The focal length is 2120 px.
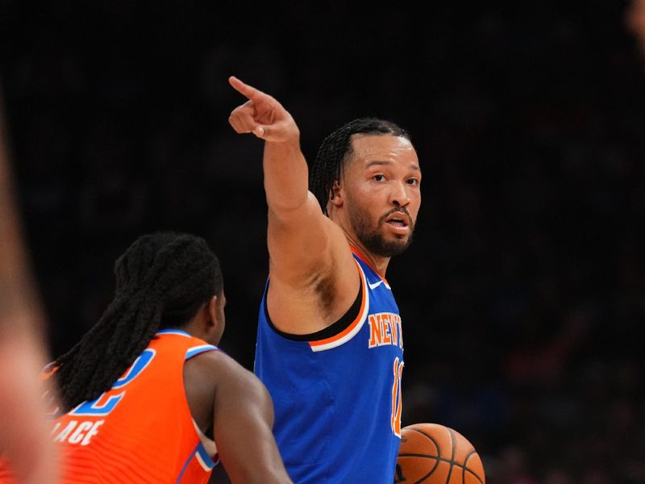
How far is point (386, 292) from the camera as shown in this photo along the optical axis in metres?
7.88

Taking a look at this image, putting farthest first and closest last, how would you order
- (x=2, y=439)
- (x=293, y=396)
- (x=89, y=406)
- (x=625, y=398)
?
(x=625, y=398), (x=293, y=396), (x=89, y=406), (x=2, y=439)

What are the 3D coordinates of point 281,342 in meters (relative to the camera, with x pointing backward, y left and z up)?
(-7.29, 0.14, -0.34)

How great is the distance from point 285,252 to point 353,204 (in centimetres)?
119

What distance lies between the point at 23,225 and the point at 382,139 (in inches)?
406

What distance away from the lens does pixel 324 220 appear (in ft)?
22.8

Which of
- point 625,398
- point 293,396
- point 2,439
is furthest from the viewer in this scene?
point 625,398

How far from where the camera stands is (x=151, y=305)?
6371 mm

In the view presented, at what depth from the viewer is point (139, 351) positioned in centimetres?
621

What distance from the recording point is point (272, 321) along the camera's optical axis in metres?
7.32

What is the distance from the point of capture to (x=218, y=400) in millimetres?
5961

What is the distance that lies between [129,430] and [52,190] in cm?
1275

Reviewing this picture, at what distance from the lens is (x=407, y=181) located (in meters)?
8.20

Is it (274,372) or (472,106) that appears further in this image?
(472,106)

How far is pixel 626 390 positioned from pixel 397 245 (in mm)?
9321

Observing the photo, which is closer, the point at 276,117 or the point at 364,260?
the point at 276,117

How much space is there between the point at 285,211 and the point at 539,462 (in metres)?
9.95

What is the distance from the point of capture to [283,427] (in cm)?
730

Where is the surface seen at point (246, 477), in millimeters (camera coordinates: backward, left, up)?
(-5711, 205, -634)

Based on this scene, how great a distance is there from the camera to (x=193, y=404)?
6.00 m

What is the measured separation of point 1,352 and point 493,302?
583 inches

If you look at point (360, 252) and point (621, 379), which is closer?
point (360, 252)

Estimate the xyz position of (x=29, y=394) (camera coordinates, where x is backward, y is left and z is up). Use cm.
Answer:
(-358, 49, -26)
